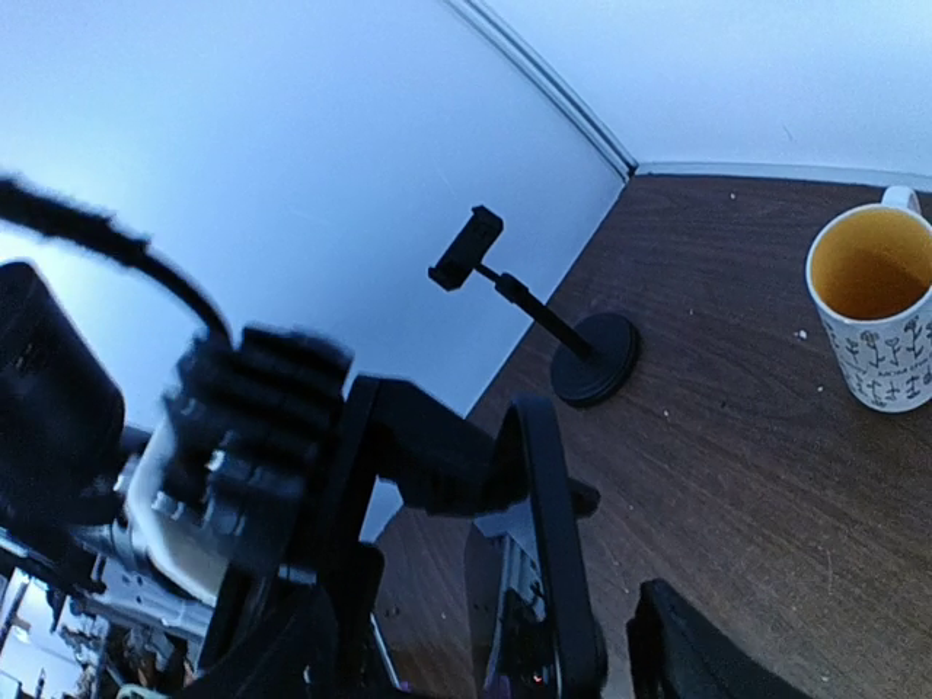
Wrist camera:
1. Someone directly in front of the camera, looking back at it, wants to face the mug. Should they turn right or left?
left
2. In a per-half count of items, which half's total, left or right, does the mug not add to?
left
